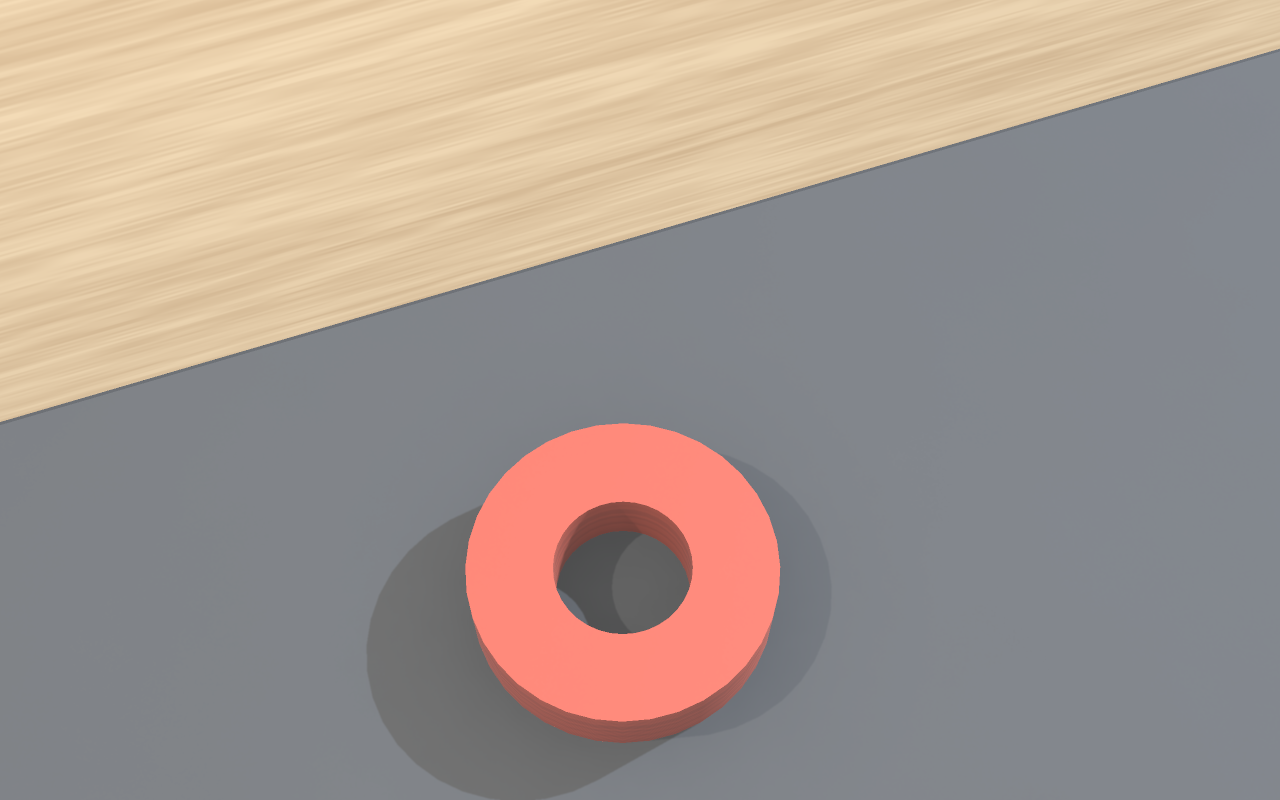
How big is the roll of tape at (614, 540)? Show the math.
Actual size ≈ 7.4 cm
Edge pixels: (587, 428), (663, 736)
Apparent size = √((663 − 587)² + (736 − 428)²) = 317 px
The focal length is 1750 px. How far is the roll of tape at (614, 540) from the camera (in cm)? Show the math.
Distance from the camera = focal length × actual size / apparent size = 1750 × 7.4 / 317 = 40.9 cm
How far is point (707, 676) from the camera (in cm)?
38.9
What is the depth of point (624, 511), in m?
0.412
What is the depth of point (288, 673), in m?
0.408
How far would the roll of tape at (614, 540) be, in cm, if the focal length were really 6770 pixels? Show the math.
Distance from the camera = focal length × actual size / apparent size = 6770 × 7.4 / 317 = 158.0 cm
